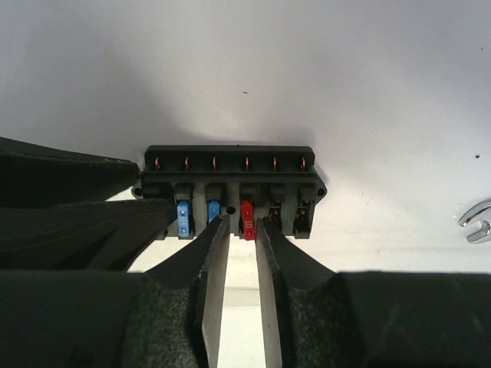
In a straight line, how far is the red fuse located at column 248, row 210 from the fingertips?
Measured from the fingertips, the red fuse located at column 248, row 210 is 1.1 cm away.

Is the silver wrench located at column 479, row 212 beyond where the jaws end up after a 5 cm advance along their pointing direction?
no

